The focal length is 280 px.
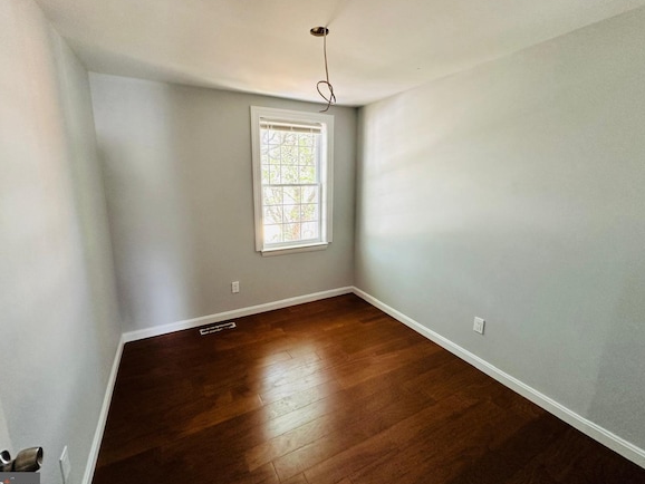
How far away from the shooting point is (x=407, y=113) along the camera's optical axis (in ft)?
8.70

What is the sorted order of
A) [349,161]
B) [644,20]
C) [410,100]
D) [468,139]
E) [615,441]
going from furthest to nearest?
[349,161]
[410,100]
[468,139]
[615,441]
[644,20]

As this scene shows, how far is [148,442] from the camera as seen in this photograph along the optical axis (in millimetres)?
1597

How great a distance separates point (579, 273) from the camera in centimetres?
172

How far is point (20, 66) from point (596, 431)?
10.9 feet

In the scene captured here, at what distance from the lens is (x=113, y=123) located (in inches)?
85.2

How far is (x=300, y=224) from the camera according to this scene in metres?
3.30

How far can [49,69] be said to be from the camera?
1308mm

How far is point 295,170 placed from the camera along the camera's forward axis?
3.11 meters

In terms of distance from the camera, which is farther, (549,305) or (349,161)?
(349,161)

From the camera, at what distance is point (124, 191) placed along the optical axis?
229cm

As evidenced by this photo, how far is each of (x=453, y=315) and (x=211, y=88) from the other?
292 centimetres

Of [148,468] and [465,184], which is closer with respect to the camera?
[148,468]

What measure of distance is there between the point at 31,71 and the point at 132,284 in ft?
5.95

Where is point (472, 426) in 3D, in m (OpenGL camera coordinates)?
(0.90, -1.11, -1.78)

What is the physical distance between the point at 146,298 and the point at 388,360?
2.23m

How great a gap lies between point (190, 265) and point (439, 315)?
237 centimetres

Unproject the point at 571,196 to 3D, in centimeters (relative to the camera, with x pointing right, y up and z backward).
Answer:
(144, 27, -169)

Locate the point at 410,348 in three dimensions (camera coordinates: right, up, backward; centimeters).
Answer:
(77, -94, -256)

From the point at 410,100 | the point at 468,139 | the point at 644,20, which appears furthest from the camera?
the point at 410,100

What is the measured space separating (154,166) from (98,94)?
64 cm

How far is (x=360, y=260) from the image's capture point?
3.55 meters

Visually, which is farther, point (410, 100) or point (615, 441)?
point (410, 100)
